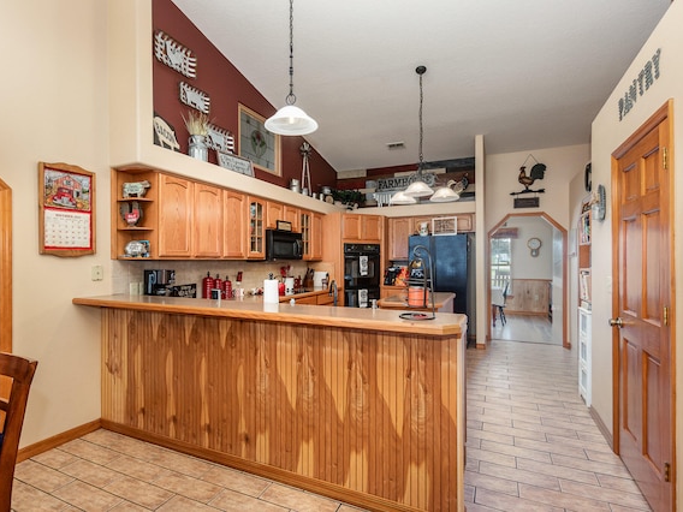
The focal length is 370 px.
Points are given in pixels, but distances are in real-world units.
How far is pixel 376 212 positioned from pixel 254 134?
8.86 ft

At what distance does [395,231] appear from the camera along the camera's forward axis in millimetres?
6602

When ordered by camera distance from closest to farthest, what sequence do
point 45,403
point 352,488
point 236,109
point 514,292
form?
point 352,488
point 45,403
point 236,109
point 514,292

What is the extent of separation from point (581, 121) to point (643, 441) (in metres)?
4.44

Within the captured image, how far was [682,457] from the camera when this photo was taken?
1.68 metres

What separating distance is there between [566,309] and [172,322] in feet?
19.1

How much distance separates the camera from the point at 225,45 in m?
4.12

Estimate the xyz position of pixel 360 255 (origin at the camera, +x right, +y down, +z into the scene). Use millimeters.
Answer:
(312, -11, 6121)

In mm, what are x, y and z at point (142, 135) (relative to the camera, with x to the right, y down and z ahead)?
(-1578, -958, 2898)

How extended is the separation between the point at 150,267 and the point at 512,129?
201 inches

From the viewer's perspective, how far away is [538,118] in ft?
16.5

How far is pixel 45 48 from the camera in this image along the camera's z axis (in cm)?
266

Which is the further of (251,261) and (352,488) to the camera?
(251,261)

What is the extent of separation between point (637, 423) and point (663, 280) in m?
0.98

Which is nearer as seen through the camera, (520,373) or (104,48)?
(104,48)

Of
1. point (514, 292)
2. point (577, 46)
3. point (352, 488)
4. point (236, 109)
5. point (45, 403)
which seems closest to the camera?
point (352, 488)

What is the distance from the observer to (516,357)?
5.31 meters

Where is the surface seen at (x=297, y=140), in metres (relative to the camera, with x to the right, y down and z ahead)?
(-0.70, -1.84, 5.80)

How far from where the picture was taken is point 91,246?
9.68 ft

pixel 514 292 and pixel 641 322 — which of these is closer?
pixel 641 322

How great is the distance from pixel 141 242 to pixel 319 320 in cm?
202

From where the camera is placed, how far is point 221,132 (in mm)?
4207

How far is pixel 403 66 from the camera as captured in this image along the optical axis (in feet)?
13.5
